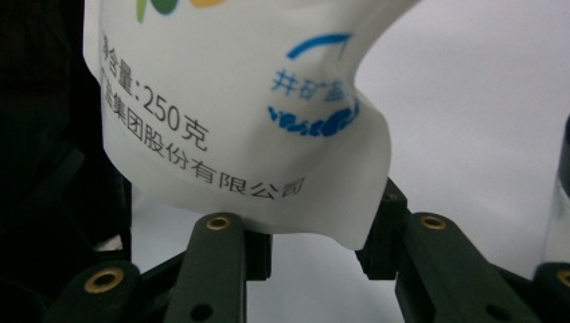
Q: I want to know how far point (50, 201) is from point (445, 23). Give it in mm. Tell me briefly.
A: distance from point (50, 201) to point (445, 23) is roughly 350 mm
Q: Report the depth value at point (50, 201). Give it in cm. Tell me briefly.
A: Relative to the camera, point (50, 201) sits at a depth of 21.9 cm.
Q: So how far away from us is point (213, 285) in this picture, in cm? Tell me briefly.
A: The depth of point (213, 285) is 5.4 cm.
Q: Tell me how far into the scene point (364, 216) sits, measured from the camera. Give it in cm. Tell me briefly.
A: Point (364, 216) appears at a camera distance of 7.2 cm.
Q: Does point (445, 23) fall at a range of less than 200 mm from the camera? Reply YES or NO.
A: NO.
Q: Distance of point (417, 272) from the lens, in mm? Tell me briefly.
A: The distance between the lens and point (417, 272) is 65 mm.
